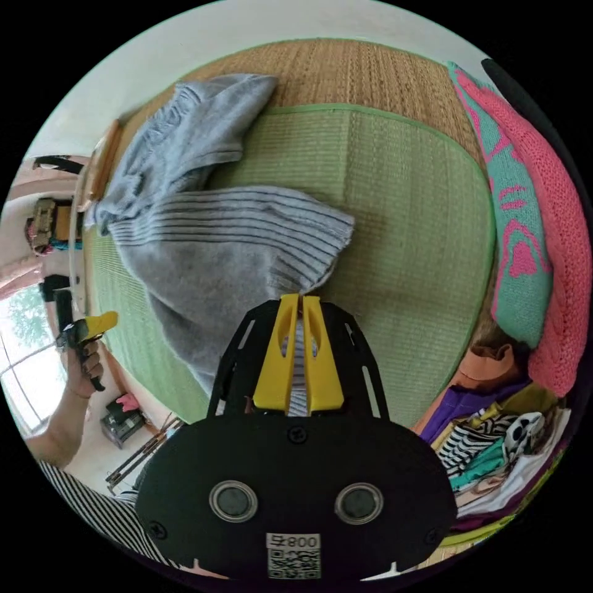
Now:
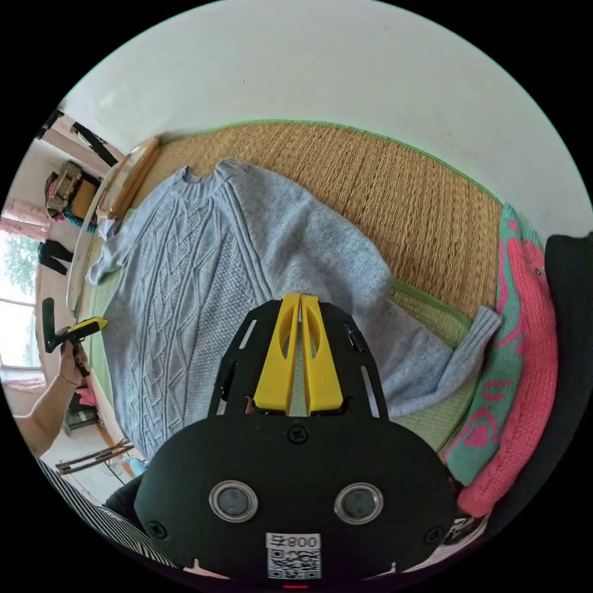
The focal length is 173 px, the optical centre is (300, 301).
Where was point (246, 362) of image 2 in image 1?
on the gripper
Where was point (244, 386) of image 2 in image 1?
on the gripper
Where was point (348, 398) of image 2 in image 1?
on the gripper
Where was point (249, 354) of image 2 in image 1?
on the gripper
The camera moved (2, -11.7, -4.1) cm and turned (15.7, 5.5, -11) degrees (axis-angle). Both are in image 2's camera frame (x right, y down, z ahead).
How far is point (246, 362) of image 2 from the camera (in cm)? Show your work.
Same point in image 1: it moves with the camera, so can't triangulate
Depth by eye ≈ 7.2 cm
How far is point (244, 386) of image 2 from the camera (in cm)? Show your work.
Same point in image 1: it moves with the camera, so can't triangulate
Depth by eye ≈ 6.3 cm
